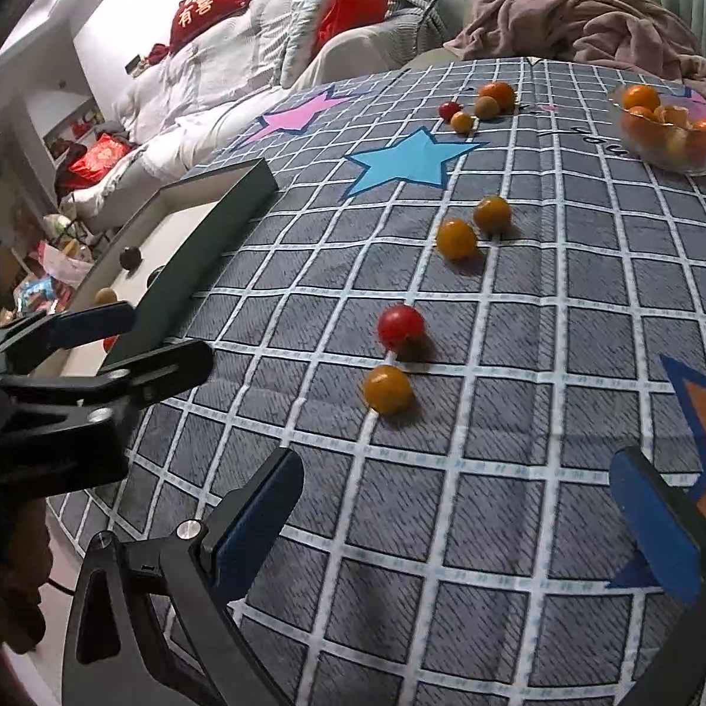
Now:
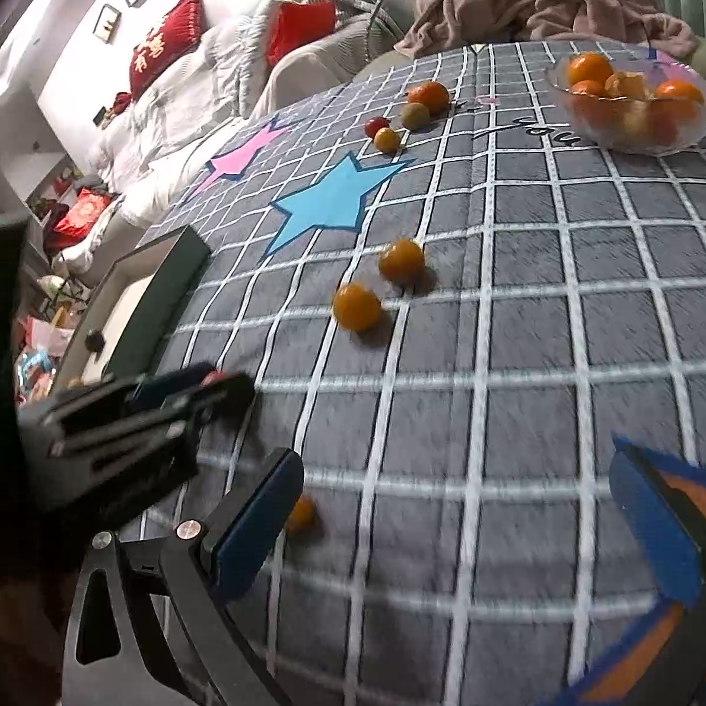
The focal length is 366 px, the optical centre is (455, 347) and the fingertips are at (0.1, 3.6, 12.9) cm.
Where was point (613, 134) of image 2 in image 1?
[657, 153]
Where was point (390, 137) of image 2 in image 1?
[466, 121]
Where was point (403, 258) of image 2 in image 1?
[495, 211]
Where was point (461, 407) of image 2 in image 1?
[547, 321]
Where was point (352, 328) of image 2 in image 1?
[448, 256]
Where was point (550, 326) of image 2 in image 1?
[610, 275]
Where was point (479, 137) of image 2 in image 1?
[544, 136]
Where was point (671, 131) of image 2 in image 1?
[702, 158]
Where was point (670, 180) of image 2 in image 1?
[696, 194]
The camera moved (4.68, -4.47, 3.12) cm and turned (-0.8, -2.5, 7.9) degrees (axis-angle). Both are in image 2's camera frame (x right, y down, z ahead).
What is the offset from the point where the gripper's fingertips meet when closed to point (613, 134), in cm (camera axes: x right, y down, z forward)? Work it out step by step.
Match in image 1: (657, 153)
Lens distortion: too large to triangulate
Estimated depth ≈ 19.0 cm
Right of the camera ≈ 10.2 cm
Down from the camera ≈ -13.7 cm
From the fingertips = (right, down, depth) - fingertips = (10.2, -13.7, 19.0) - (0.1, 3.6, 12.9) = (10.1, -17.3, 6.1) cm
Between the fingers? no
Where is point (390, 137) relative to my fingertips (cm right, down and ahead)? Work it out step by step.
Match in image 1: (466, 121)
Lens distortion: too large to triangulate
Estimated depth ≈ 25.7 cm
Right of the camera ≈ -5.2 cm
Down from the camera ≈ -16.9 cm
From the fingertips = (right, down, depth) - fingertips = (-5.2, -16.9, 25.7) - (0.1, 3.6, 12.9) = (-5.3, -20.5, 12.8) cm
Between the fingers? no
